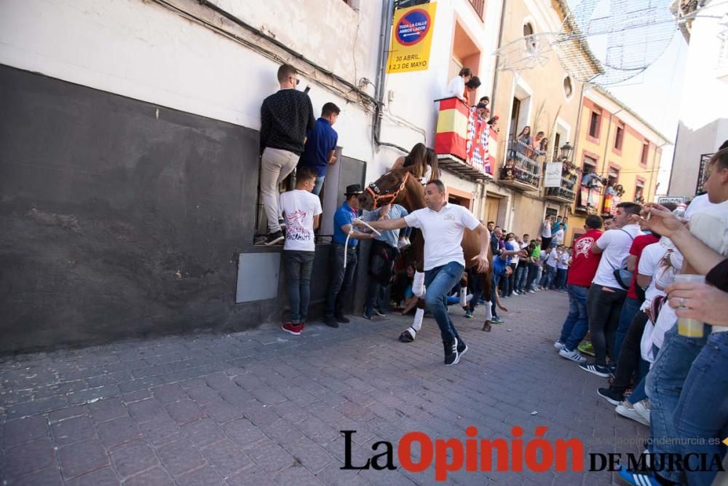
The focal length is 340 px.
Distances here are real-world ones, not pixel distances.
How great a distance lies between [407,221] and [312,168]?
152 centimetres

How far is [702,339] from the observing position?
1979mm

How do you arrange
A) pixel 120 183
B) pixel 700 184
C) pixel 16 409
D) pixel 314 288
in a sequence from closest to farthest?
pixel 16 409 → pixel 120 183 → pixel 314 288 → pixel 700 184

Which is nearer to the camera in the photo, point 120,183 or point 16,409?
point 16,409

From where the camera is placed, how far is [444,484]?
6.67 ft

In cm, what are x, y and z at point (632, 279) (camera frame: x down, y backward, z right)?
(40, -376, 295)

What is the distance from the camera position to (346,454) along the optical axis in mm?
2186

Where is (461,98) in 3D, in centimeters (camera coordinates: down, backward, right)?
(-327, -776, 220)

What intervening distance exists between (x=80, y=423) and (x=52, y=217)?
1691 mm

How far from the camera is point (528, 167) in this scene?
42.2 ft

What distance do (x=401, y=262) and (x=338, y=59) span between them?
3.54m

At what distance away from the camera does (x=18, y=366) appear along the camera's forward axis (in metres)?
2.66

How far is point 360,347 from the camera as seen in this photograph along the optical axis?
419 centimetres

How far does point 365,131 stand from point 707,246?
4880 mm

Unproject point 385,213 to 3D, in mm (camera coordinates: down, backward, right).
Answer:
(-451, -5184, 324)

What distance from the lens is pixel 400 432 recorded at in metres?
2.50

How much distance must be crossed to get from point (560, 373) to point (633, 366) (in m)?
0.82

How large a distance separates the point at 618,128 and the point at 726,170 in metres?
25.0

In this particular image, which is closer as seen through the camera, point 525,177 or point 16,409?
point 16,409

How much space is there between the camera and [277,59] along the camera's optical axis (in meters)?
4.27

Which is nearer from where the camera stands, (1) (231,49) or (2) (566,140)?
(1) (231,49)

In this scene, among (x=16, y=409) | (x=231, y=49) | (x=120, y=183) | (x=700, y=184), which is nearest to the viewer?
(x=16, y=409)

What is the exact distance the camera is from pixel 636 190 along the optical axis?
25281mm
